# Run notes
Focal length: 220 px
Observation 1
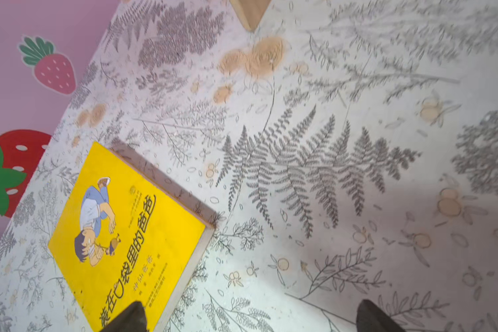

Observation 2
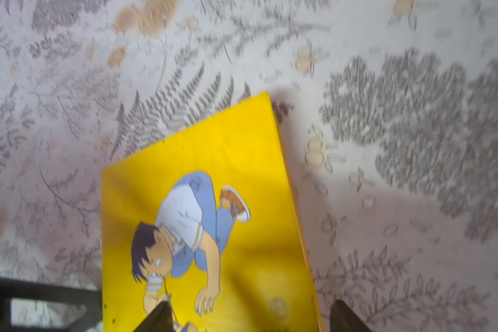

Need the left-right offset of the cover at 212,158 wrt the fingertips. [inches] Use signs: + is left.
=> +0.9
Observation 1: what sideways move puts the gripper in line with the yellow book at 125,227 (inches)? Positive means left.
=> +4.9
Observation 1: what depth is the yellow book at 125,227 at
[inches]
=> 8.9
